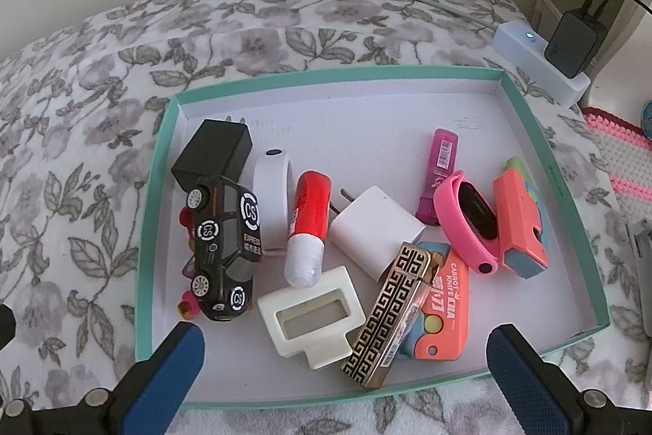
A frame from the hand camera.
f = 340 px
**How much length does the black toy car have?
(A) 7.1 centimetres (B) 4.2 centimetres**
A

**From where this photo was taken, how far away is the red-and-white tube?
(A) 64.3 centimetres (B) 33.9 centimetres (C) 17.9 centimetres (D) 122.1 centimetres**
C

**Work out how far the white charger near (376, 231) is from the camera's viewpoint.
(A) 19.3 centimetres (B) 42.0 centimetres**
A

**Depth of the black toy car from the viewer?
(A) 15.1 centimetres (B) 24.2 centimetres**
A

